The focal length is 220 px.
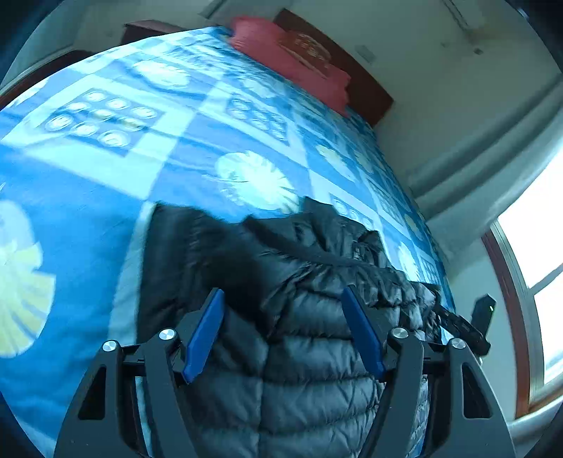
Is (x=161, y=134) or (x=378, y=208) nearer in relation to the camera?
(x=161, y=134)

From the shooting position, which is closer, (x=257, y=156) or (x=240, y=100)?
(x=257, y=156)

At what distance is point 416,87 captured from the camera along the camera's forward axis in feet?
3.774

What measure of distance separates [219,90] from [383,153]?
1264 millimetres

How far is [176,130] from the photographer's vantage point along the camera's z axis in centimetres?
24.1

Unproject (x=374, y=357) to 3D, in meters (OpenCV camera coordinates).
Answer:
(0.034, 0.044, 0.065)

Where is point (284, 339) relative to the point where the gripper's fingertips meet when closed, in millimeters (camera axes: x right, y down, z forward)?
(2, 46, 26)

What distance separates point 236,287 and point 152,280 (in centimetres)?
6.2

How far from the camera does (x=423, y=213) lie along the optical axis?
2.786ft

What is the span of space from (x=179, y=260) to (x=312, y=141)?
0.494 m

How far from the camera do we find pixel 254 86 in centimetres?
51.9

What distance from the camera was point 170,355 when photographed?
6.1 cm

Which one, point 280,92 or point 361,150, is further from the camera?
point 361,150

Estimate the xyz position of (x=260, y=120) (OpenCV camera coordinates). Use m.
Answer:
(-0.046, -0.244, 0.407)

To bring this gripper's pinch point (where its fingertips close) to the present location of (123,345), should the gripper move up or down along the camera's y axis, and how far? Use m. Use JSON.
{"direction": "down", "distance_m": 0.039}

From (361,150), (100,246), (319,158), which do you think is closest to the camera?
(100,246)

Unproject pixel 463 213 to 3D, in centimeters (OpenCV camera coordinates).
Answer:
(74.6, -9.3, 65.4)

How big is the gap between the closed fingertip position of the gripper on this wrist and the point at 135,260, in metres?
0.117

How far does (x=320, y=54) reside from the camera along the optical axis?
0.875 m

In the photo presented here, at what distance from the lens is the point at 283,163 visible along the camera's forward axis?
365 mm

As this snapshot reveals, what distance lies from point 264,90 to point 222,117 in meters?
0.329

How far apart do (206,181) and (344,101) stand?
1241 mm

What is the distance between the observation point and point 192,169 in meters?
0.227

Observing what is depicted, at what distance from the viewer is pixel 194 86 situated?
13.03 inches

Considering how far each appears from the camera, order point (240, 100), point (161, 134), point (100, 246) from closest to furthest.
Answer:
point (100, 246)
point (161, 134)
point (240, 100)

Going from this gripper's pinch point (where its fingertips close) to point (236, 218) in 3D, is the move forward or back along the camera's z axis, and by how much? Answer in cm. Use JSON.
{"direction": "forward", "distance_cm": 10.3}

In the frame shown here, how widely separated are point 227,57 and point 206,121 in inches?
22.10
